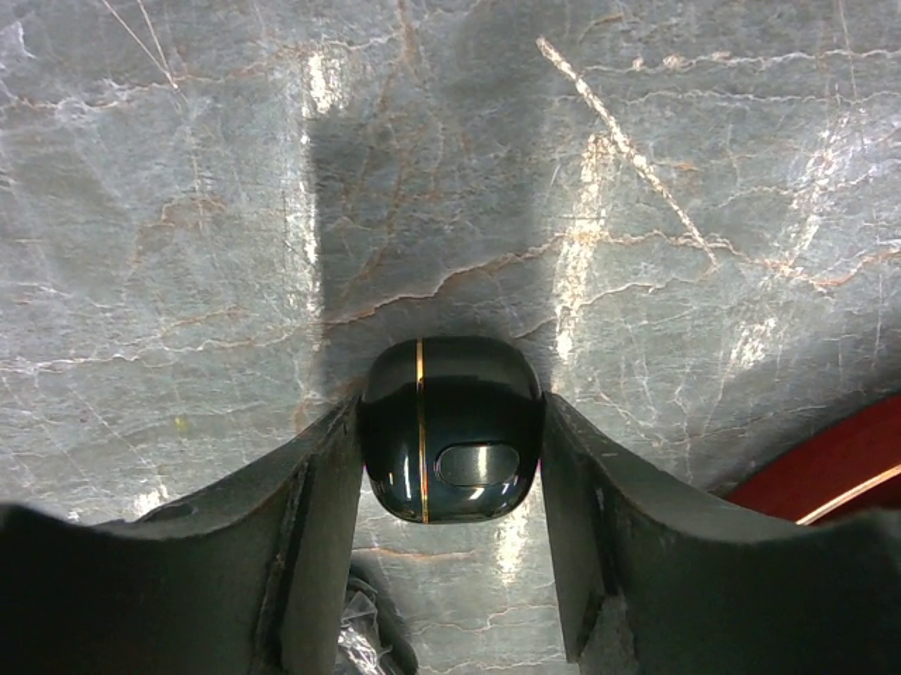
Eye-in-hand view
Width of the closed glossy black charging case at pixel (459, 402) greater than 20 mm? Yep.
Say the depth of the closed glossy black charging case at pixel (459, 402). 125 mm.
